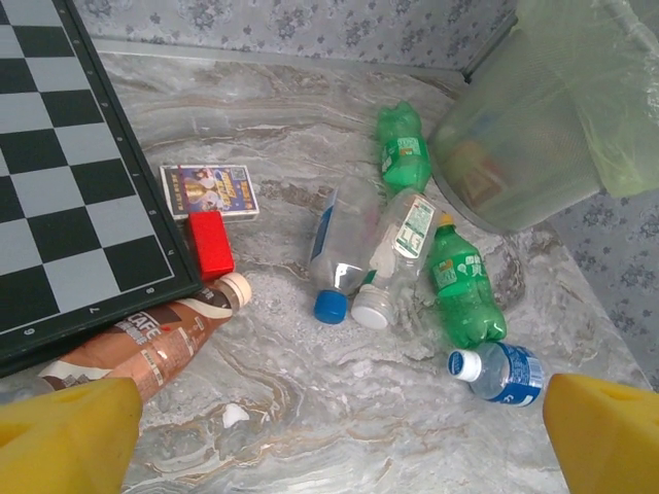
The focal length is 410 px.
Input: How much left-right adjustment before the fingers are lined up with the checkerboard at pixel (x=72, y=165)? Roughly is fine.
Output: left by 22 centimeters
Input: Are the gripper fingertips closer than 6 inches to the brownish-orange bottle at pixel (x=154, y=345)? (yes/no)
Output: no
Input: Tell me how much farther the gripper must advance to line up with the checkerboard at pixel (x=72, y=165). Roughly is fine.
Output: 26 centimeters
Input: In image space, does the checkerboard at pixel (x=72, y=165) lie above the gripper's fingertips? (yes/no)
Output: yes
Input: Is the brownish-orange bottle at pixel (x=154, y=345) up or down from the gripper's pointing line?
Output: down
